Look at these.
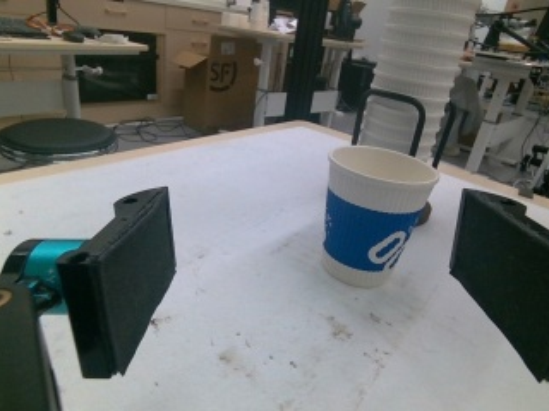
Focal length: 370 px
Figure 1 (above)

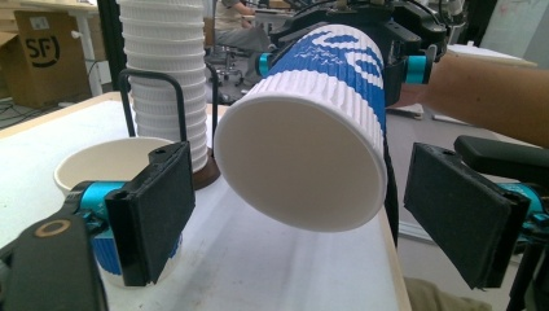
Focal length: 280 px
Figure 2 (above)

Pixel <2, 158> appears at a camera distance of 344 mm.
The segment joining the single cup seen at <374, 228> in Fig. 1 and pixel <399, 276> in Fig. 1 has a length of 74 mm.
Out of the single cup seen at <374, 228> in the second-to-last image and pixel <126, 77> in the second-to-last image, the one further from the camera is pixel <126, 77> in the second-to-last image.
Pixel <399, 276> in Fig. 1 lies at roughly 306 mm from the camera.
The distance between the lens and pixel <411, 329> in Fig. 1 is 251 mm.
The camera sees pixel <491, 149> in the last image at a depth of 352 mm.
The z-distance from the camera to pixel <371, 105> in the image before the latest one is 373 mm.
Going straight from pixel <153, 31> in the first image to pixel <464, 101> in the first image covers 2520 mm.
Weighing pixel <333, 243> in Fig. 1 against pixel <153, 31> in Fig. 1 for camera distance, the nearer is pixel <333, 243> in Fig. 1.
